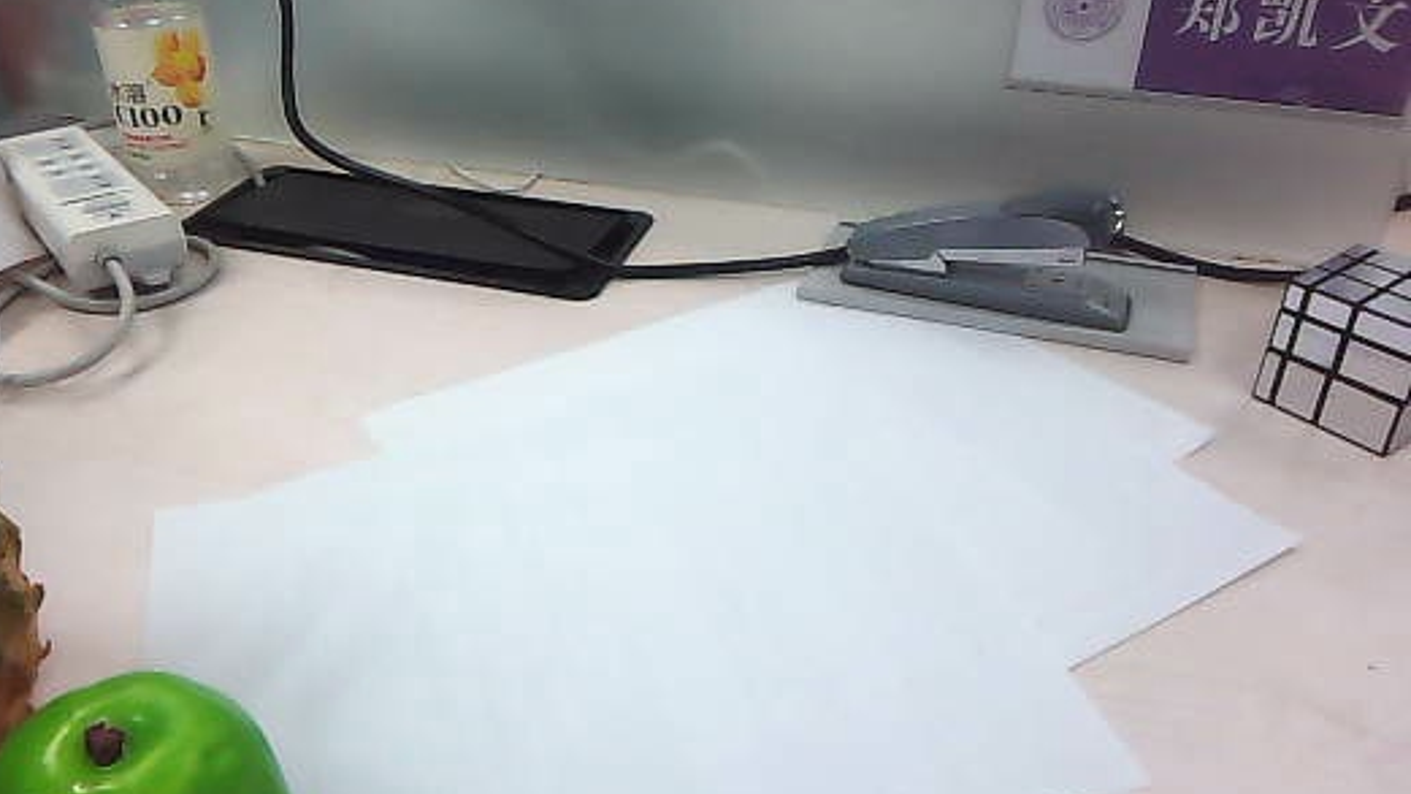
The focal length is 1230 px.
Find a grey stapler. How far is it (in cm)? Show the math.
Position in the image: (1011, 253)
Endpoints: (984, 306), (1002, 202)
Size in pixels = √((1002 − 984)² + (306 − 202)²) = 106 px
True size ≈ 5.0 cm
Depth = focal length × true size / size in pixels = 1230 × 5.0 / 106 = 58.0 cm
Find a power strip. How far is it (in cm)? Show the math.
Position in the image: (90, 210)
Endpoints: (40, 239), (134, 179)
Size in pixels = √((134 − 40)² + (239 − 179)²) = 112 px
True size ≈ 6.1 cm
Depth = focal length × true size / size in pixels = 1230 × 6.1 / 112 = 67.0 cm
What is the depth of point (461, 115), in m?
0.776
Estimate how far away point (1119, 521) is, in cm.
46.2
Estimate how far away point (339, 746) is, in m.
0.383
